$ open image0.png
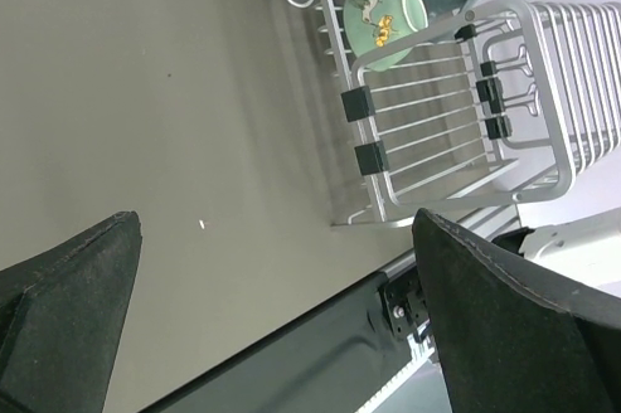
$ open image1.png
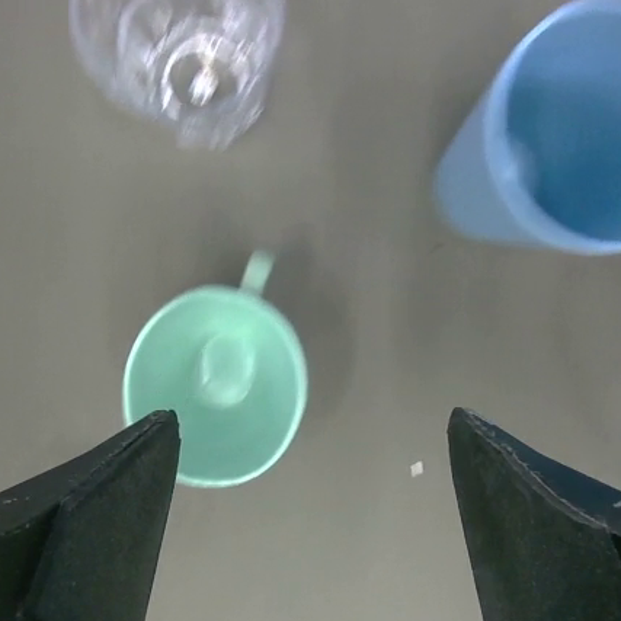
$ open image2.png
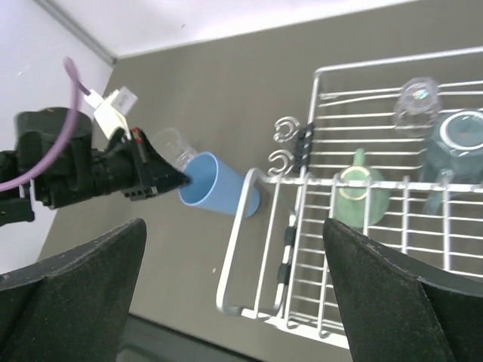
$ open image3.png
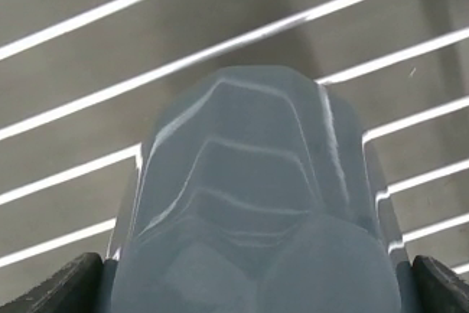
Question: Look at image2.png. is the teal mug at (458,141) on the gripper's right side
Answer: Yes

